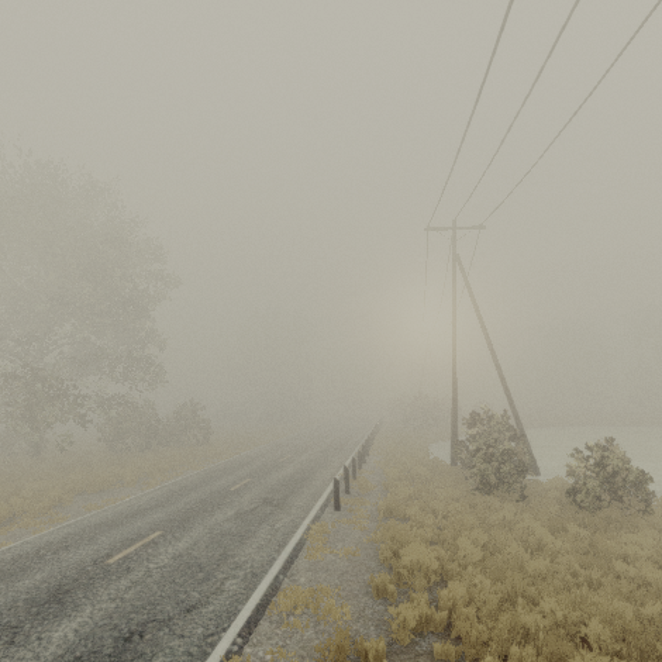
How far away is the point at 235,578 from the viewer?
29.5ft

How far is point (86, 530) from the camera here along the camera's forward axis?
12718 millimetres

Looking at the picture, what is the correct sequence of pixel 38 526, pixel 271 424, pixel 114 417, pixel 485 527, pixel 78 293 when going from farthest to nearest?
pixel 271 424, pixel 114 417, pixel 78 293, pixel 38 526, pixel 485 527

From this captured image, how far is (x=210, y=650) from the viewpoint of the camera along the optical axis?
21.4 feet

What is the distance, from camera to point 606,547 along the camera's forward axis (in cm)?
948

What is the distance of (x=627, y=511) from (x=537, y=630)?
300 inches

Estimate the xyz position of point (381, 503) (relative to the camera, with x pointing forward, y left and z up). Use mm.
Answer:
(13886, -1591, -5382)

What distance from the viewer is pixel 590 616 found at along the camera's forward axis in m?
6.79

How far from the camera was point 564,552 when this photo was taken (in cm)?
972

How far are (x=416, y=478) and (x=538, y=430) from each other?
97.8 ft

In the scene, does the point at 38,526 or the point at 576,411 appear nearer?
the point at 38,526

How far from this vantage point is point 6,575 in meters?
9.56

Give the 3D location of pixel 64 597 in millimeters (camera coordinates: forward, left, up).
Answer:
(8243, 4722, -4770)

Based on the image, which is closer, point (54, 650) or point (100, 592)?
point (54, 650)

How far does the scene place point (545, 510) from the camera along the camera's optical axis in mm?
12799

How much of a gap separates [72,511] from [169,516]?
470cm

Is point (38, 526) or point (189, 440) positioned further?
point (189, 440)

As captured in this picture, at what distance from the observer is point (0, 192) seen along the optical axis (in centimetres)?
2710

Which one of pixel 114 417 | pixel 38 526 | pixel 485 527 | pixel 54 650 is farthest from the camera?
pixel 114 417
